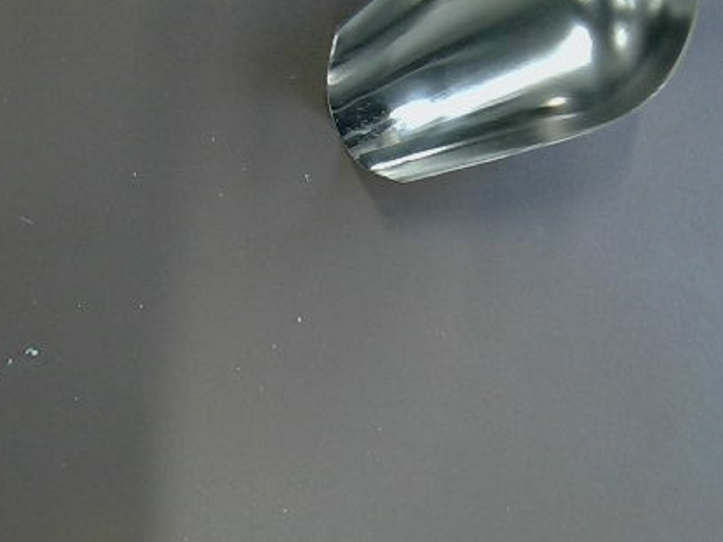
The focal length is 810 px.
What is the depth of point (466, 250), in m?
0.358
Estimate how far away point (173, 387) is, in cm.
35.9
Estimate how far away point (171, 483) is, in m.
0.362
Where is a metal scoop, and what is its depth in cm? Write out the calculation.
Position in the image: (511, 53)
Opposite edges: (328, 66), (675, 66)
Span in pixels = 675 - 328 = 347 px
Actual span ~ 14.1 cm
Depth = focal length * actual span / span in pixels = 810 * 14.1 / 347 = 32.9 cm
